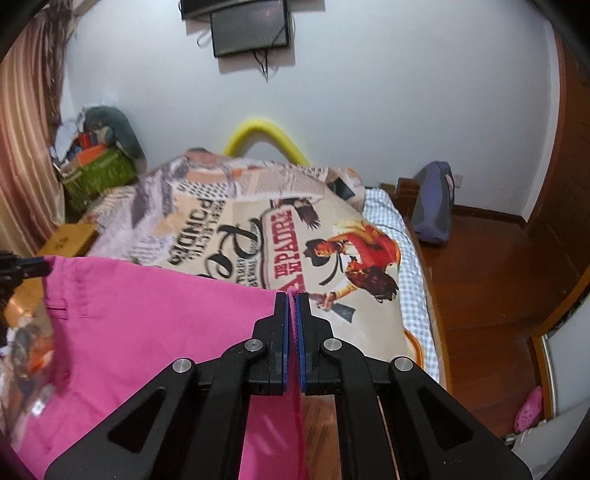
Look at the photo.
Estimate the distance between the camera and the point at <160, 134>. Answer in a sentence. It's 121.2 cm away.
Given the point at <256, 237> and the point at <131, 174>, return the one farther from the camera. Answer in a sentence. The point at <131, 174> is the more distant one.
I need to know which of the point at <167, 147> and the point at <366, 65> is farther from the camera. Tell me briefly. The point at <167, 147>, by depth.
